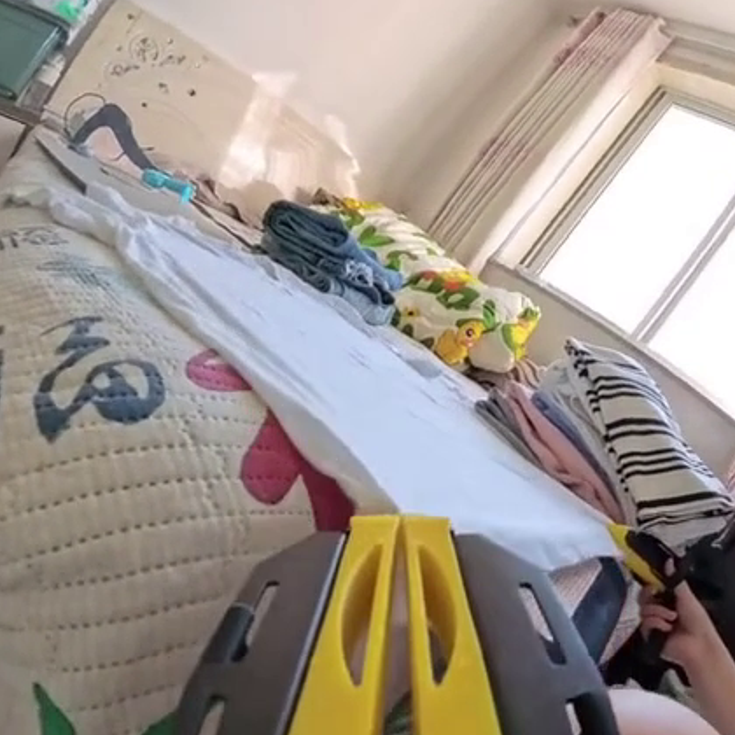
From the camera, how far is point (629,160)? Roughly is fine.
258 centimeters, roughly.
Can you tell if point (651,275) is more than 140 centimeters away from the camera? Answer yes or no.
yes
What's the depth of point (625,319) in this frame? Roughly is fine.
231 centimeters or so.
